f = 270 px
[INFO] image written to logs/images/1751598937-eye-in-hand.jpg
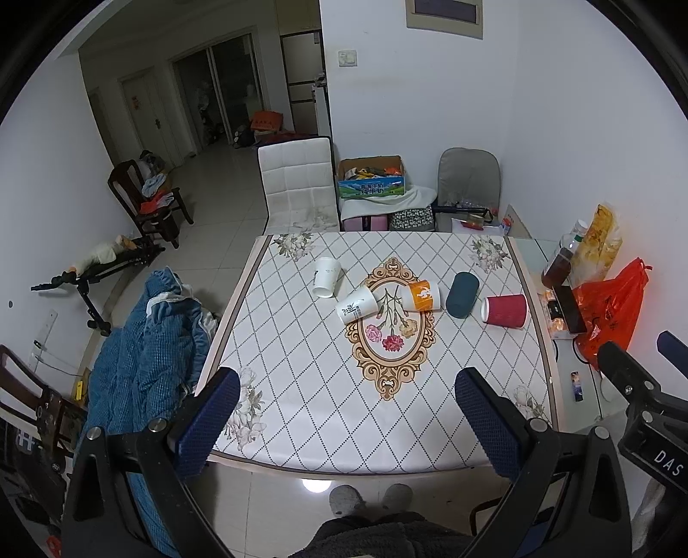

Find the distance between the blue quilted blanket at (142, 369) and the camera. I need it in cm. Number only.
80

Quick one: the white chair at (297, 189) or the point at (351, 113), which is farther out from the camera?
white chair at (297, 189)

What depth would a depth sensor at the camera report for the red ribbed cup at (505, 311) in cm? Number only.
55

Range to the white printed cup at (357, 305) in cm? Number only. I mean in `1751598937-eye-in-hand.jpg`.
59

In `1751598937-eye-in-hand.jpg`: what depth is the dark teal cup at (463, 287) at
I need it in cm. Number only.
60

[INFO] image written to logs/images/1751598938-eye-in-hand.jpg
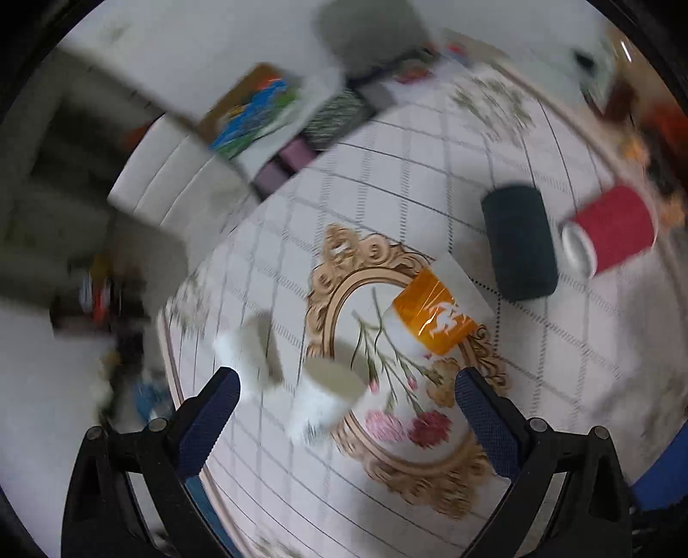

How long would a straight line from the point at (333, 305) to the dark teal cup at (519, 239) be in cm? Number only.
21

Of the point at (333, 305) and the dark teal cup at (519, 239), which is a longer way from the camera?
point at (333, 305)

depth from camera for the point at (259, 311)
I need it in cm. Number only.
35

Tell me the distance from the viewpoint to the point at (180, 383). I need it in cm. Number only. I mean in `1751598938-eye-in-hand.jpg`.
41

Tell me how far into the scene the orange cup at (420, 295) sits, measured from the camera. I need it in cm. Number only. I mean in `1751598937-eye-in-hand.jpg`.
59

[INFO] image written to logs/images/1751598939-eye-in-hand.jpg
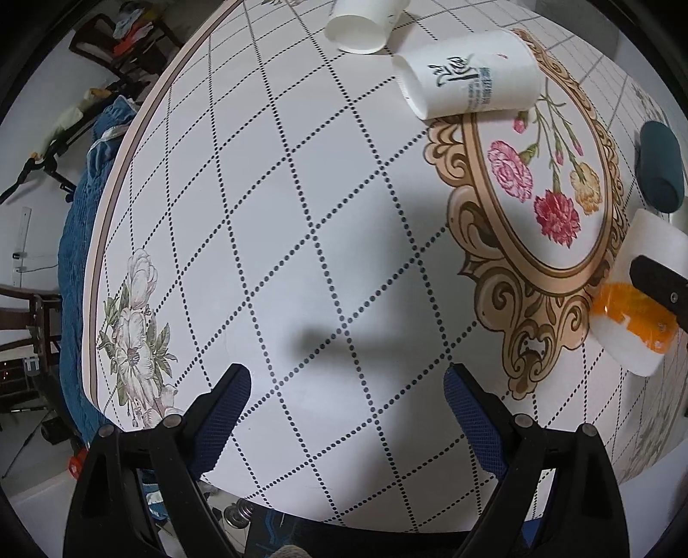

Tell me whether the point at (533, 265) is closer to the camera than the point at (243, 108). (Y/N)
Y

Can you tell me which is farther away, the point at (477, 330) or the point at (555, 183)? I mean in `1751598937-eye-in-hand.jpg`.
point at (555, 183)

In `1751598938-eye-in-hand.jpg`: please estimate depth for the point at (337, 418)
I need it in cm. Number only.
25

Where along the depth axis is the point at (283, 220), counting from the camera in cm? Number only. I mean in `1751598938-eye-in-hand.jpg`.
36

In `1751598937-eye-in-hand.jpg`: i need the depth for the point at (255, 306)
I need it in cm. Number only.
68

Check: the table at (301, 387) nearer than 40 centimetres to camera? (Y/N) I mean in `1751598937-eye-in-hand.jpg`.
N

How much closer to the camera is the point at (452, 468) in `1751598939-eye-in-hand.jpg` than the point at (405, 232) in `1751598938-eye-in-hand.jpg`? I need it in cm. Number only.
14

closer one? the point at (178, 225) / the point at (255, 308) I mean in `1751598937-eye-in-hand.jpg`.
point at (255, 308)

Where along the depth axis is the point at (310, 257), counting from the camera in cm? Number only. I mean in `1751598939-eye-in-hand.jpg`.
16

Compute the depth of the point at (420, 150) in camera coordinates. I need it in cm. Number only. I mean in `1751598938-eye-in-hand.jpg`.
30

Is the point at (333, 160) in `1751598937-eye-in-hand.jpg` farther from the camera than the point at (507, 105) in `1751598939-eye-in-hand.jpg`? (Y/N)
Y

